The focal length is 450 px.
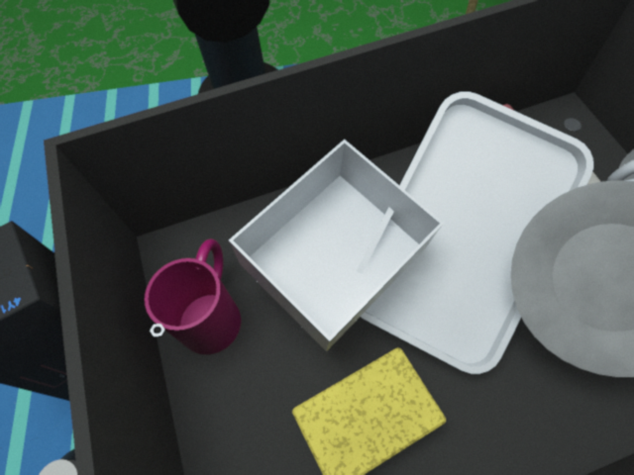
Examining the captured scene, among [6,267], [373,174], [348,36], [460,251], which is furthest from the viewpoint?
[348,36]

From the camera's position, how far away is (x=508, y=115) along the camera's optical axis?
43.2 cm

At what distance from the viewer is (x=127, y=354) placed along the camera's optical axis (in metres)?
0.373

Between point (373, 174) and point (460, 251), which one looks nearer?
point (373, 174)

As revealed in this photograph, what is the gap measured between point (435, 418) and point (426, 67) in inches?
13.05

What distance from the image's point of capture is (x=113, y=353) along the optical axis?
34.6cm

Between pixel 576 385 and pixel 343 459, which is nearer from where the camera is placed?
pixel 343 459

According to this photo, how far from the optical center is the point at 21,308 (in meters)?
0.290

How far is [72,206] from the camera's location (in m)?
0.367

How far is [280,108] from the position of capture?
43.0 cm

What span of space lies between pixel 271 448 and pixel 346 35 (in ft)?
5.136

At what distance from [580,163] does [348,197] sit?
0.737 ft

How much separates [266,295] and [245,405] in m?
0.112

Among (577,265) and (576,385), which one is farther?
(576,385)

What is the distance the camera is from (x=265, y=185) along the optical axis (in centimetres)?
52.7

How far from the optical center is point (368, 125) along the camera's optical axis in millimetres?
499

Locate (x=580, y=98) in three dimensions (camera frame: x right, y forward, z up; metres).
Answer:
(0.340, 0.586, 0.180)

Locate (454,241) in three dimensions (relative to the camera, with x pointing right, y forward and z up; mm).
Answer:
(134, 444, -4)

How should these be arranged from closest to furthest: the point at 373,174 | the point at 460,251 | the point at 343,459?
1. the point at 343,459
2. the point at 373,174
3. the point at 460,251

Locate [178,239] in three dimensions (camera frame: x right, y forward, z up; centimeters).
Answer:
(-15.9, 51.9, -0.3)

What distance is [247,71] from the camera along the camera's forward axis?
1.689 feet

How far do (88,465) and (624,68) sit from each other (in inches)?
24.73

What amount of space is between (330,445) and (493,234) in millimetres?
248
